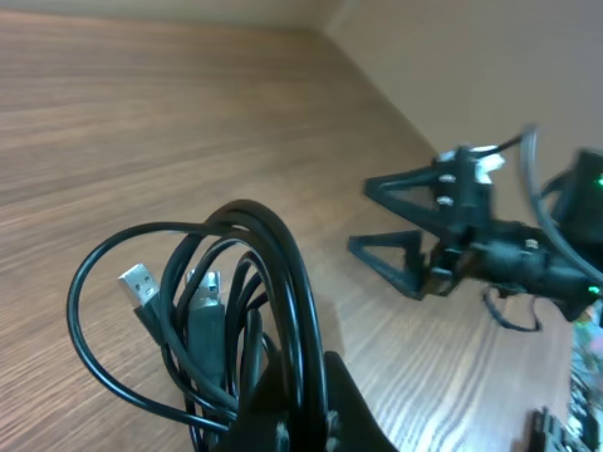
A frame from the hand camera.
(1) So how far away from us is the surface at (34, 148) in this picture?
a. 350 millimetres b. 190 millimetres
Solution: a
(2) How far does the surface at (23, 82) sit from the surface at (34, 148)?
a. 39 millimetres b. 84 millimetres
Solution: b
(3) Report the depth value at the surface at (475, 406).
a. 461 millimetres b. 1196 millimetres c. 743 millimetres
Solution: a
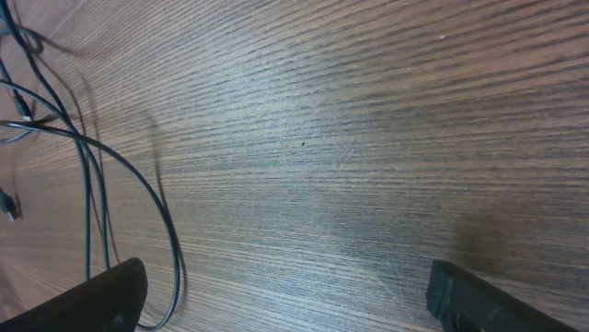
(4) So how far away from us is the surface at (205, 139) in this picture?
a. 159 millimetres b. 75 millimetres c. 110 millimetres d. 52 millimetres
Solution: a
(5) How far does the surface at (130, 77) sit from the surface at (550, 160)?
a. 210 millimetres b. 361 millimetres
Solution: a
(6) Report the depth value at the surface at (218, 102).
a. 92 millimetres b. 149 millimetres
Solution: b
